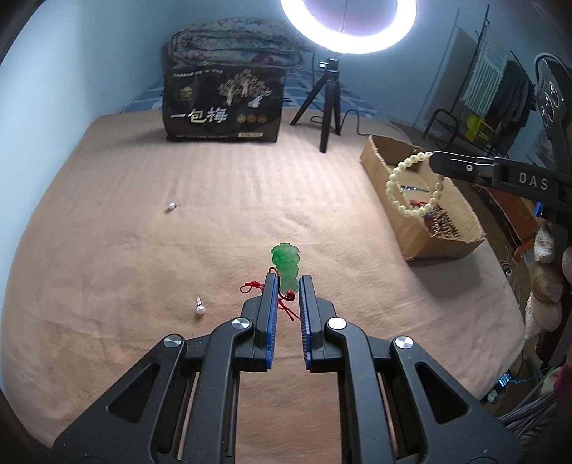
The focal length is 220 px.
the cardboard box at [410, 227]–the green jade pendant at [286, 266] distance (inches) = 8.7
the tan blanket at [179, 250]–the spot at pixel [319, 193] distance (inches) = 8.6
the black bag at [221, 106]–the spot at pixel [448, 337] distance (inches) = 20.9
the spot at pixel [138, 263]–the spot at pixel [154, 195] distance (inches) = 4.5
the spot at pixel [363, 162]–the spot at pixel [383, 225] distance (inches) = 6.3
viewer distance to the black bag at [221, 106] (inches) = 14.2
